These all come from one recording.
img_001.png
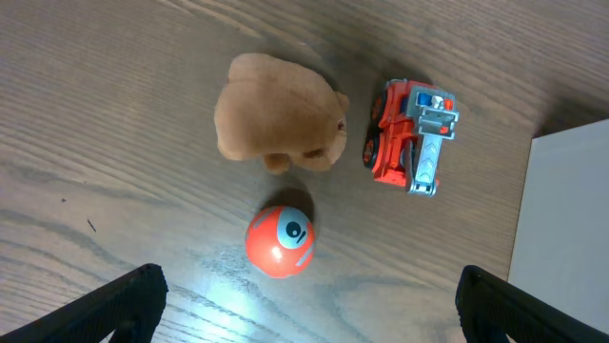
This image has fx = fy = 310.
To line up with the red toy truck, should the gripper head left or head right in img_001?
Right
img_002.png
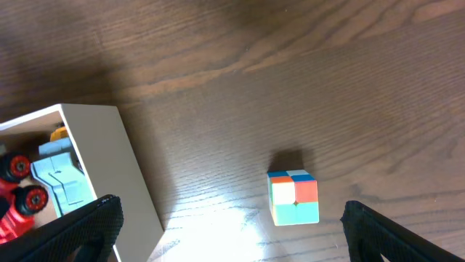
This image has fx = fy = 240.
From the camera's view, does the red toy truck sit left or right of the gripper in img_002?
Left
